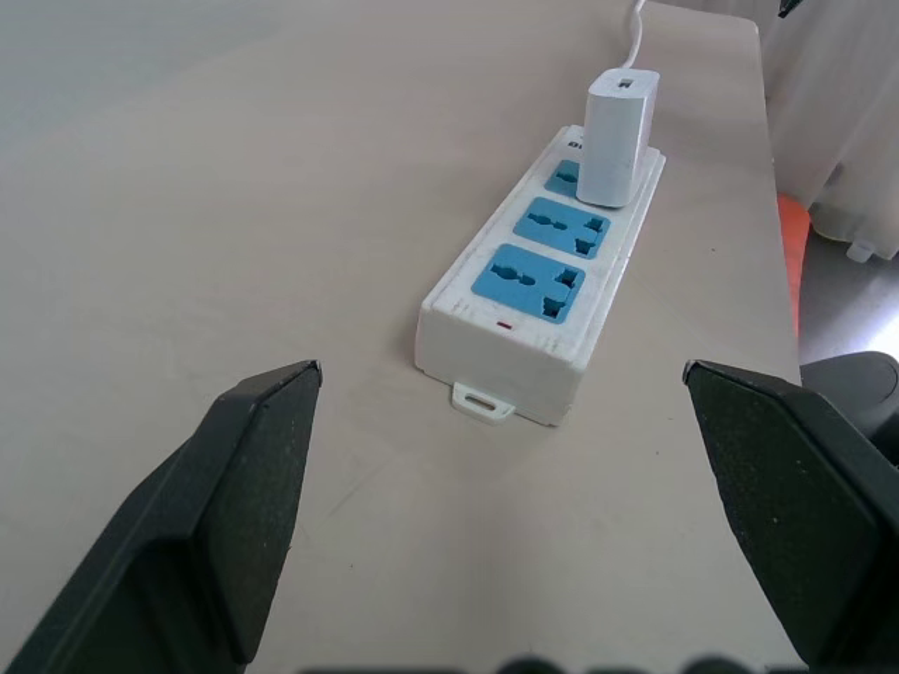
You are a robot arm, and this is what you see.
The answer for where the power strip near 510,322 is vertically in the image relative to the charger near 622,91 is down.
To bring the charger near 622,91 to the horizontal middle of the image, push it to the left.
